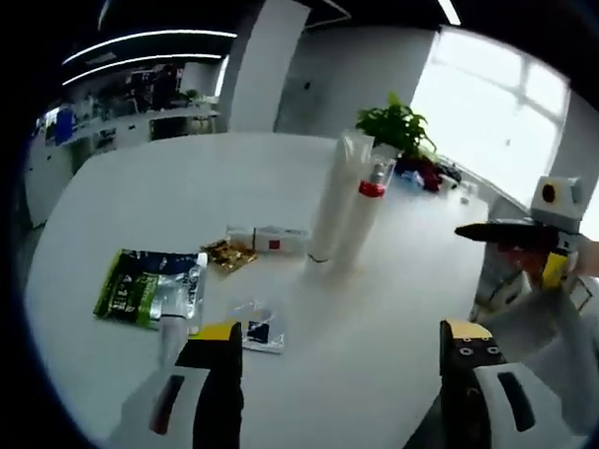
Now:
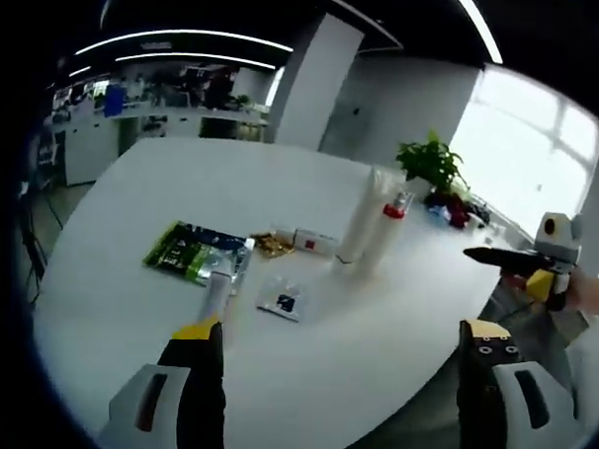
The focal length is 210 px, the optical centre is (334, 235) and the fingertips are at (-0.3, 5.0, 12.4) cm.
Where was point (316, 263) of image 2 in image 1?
[285, 267]
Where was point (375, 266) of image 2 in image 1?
[355, 257]
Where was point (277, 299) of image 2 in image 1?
[247, 329]
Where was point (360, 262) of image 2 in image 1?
[338, 257]
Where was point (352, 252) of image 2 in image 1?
[327, 246]
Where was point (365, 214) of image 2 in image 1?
[337, 197]
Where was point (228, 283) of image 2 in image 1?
[183, 324]
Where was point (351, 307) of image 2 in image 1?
[337, 315]
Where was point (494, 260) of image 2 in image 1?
[491, 234]
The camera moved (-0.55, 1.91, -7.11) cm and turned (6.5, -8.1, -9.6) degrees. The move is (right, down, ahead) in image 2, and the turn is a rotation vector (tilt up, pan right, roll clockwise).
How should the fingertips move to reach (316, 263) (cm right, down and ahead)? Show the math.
In image 1: (285, 267)
Lens distortion: small
With the camera's turn undone = (285, 267) rotated by (-6.5, 8.1, 9.6) degrees = (308, 285)
Parallax in y = 285 - 263 = 22 px
Pixels from centre = 285 - 235 = 50 px
Depth = (focal length * move down - pixels from centre * move ahead) / parallax = (210 * 1.91 - 50 * (-7.11)) / 22 = (401.1 - (-355.5)) / 22 = 756.6 / 22 = 34.4 cm
Right of the camera ~ -3.0 cm
Down from the camera ~ 4.8 cm
Offset = (right, down, depth) - fingertips = (-3.0, 4.8, 34.4) - (-0.3, 5.0, 12.4) = (-2.7, -0.2, 22.0) cm
Would closing now pinch that exact spot? no
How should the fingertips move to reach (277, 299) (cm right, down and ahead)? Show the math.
In image 1: (247, 329)
Lens distortion: too large to triangulate
Depth ~ 25.9 cm
Right of the camera ~ -7.6 cm
Down from the camera ~ 8.5 cm
Offset = (right, down, depth) - fingertips = (-7.6, 8.5, 25.9) - (-0.3, 5.0, 12.4) = (-7.3, 3.5, 13.5) cm
Would closing now pinch that exact spot? no
